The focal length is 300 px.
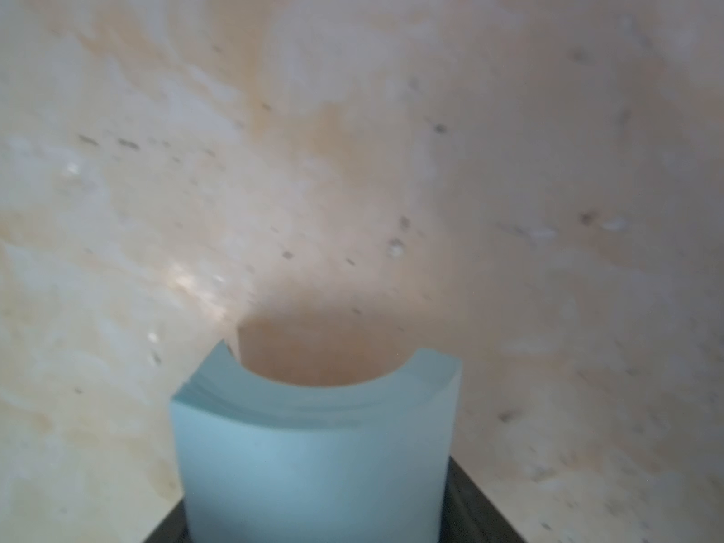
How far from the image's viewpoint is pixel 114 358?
0.263 feet

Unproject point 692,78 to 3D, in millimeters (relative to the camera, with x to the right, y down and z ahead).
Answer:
(85, -47, 90)

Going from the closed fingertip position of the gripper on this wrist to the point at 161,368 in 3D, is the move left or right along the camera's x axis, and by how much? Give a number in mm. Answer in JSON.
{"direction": "left", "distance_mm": 51}

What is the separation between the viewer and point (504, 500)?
10.5cm

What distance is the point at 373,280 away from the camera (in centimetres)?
8.7

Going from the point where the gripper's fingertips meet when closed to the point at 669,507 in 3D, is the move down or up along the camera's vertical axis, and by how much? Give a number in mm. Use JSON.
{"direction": "down", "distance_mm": 23}

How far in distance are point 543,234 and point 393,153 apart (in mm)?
48

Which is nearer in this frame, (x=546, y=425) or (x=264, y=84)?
(x=264, y=84)

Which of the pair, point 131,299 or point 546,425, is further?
point 546,425

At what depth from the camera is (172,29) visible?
0.07 meters

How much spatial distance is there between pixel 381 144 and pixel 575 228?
0.06 m

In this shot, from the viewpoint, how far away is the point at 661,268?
9.8 cm

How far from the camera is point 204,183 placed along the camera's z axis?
0.253 ft

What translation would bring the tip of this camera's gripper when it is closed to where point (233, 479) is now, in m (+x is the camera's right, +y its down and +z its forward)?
(-0.015, -0.020, -0.042)

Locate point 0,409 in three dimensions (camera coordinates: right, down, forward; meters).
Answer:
(-0.106, 0.038, 0.078)

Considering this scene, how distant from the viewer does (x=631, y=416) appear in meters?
0.10

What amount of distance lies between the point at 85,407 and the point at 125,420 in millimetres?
12

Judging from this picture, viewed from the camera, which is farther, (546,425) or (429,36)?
(546,425)

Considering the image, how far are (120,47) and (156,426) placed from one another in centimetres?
9.5

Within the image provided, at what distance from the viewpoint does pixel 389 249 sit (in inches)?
3.40

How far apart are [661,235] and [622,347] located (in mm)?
32

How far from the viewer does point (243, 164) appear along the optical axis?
0.255 feet

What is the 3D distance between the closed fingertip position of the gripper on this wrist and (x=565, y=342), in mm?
77

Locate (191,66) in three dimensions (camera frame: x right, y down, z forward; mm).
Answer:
(-42, -47, 73)

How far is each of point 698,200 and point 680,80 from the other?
0.101 feet
